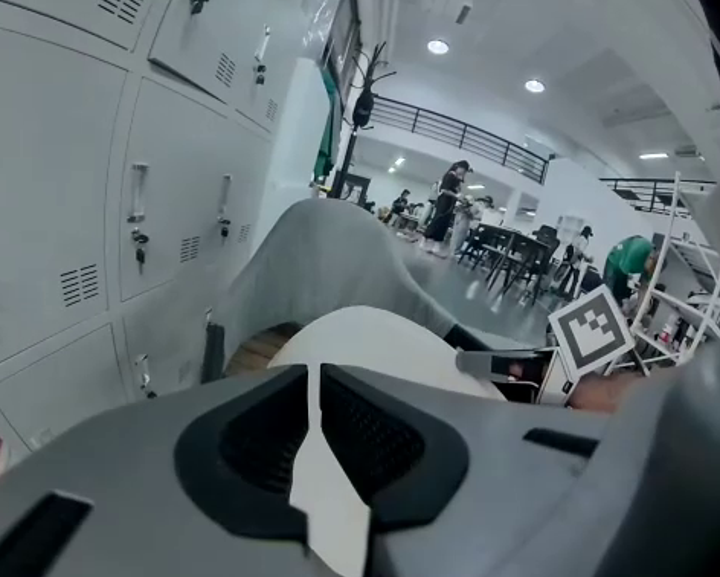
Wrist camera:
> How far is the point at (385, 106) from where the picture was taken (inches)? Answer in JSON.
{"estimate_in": 206.8}
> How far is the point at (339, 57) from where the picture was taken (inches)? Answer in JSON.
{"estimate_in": 113.5}
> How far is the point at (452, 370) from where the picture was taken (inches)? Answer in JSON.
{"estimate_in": 11.0}
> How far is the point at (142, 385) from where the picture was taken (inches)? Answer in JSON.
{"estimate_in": 17.1}
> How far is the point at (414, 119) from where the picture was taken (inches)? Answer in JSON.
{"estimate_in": 207.8}
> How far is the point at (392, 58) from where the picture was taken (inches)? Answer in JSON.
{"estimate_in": 171.3}
